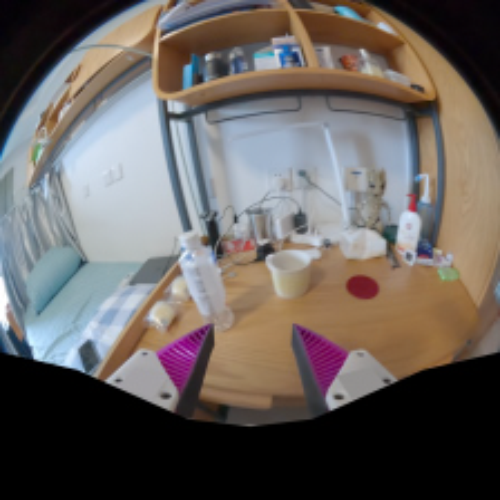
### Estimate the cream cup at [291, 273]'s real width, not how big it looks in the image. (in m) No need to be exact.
approx. 0.10 m

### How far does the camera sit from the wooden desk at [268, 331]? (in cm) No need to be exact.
approx. 39 cm

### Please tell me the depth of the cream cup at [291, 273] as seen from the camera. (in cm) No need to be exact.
approx. 43 cm

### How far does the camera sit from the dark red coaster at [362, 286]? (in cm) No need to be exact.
approx. 44 cm

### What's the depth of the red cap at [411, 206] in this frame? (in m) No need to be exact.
approx. 0.46 m

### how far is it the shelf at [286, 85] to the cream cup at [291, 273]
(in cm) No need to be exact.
approx. 49 cm

